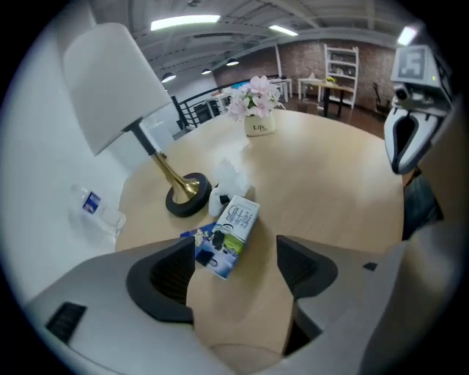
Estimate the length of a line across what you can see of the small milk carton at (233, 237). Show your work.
True size ≈ 4.9 cm
Edge pixels: (212, 228), (245, 243)
Size in pixels = √((245 − 212)² + (243 − 228)²) = 36 px
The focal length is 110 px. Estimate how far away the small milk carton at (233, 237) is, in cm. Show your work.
Depth = focal length × true size / size in pixels = 110 × 4.9 / 36 = 15.0 cm
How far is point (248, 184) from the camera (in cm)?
23.6
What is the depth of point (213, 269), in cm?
11.6
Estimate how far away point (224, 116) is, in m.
0.698
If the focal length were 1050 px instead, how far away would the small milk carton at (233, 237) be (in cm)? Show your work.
Depth = focal length × true size / size in pixels = 1050 × 4.9 / 36 = 142.9 cm
